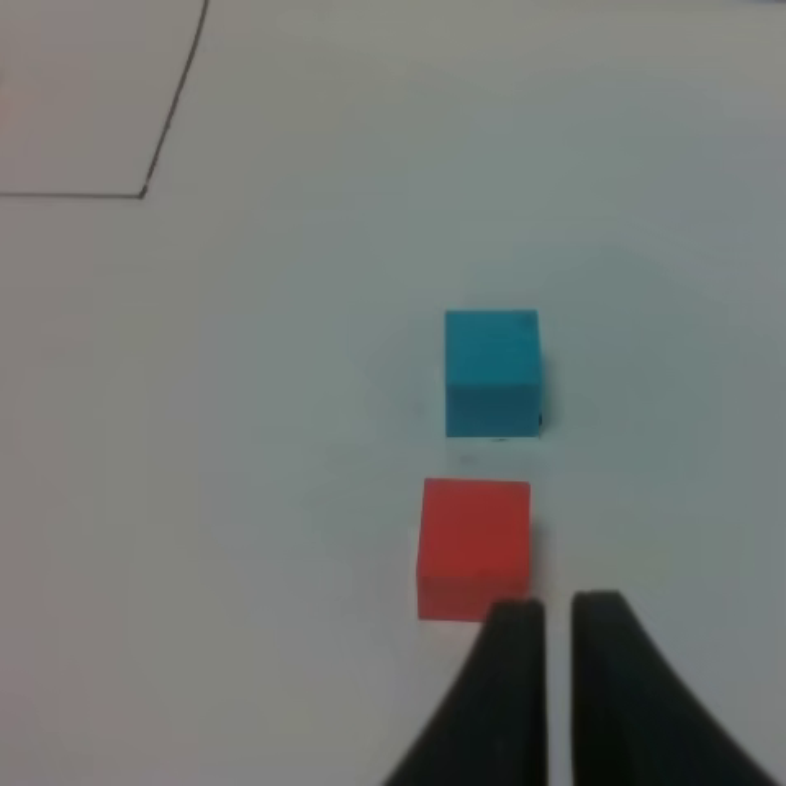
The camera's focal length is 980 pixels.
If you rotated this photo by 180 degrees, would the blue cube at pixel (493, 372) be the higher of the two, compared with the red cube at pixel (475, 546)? No
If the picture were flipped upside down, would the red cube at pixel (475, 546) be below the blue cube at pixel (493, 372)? No
